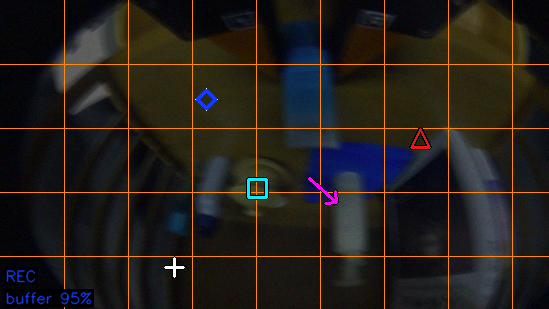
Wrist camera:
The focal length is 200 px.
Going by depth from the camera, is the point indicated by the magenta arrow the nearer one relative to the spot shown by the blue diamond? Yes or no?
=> No.
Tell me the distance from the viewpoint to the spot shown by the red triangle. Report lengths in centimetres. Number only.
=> 19.0
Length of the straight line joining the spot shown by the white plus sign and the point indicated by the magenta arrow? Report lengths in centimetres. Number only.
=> 33.4
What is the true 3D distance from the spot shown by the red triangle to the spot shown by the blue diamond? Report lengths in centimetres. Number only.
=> 25.9
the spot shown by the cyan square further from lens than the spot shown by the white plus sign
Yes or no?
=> No.
